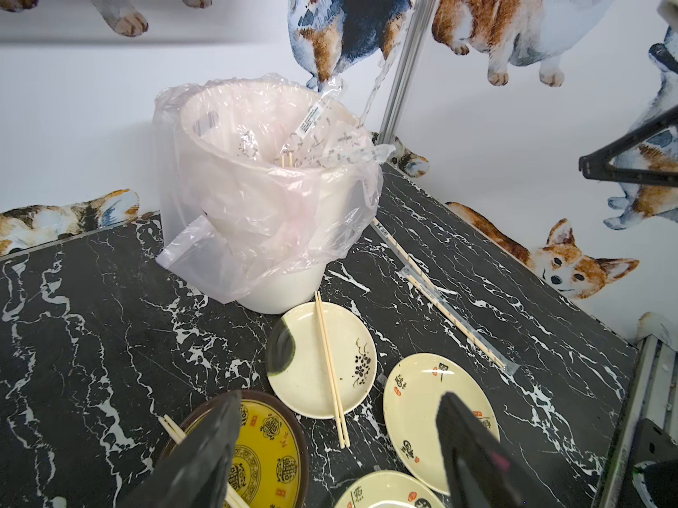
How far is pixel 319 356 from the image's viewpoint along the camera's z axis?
15.42 inches

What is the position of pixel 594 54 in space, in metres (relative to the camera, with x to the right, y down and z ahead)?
(0.432, -0.315, 0.469)

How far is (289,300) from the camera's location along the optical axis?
40.1cm

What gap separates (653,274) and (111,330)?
87.3 cm

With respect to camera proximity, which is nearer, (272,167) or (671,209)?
(272,167)

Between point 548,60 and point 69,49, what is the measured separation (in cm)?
75.2

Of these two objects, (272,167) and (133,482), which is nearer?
(272,167)

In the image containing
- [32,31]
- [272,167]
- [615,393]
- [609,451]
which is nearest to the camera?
[272,167]

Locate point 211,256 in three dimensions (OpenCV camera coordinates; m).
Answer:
(-0.116, 0.002, 0.261)

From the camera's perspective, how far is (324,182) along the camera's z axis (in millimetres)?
259

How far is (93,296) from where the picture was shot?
0.40m

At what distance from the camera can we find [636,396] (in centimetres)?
44.4

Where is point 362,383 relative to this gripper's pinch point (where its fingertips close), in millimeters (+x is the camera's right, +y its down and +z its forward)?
(29, 110, 279)

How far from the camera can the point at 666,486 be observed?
1.064 feet

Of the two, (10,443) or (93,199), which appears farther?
(93,199)

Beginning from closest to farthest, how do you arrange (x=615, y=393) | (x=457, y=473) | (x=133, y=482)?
(x=457, y=473) < (x=133, y=482) < (x=615, y=393)

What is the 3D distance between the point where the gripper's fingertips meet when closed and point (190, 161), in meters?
0.24

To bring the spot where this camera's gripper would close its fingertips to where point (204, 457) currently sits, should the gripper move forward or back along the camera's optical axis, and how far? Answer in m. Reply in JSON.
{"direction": "back", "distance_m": 0.029}

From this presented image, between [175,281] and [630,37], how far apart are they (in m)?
0.79

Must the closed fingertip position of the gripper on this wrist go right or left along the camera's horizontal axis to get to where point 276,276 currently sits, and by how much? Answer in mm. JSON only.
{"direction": "left", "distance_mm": 63}

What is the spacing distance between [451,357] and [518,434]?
0.381 ft

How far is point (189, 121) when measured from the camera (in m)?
0.28

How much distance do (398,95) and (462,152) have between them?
0.23 metres

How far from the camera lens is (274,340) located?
0.39 metres

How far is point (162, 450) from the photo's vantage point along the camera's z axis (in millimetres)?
291

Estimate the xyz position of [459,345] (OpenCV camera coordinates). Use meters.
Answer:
(0.190, 0.135, 0.449)

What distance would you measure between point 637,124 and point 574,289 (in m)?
0.31
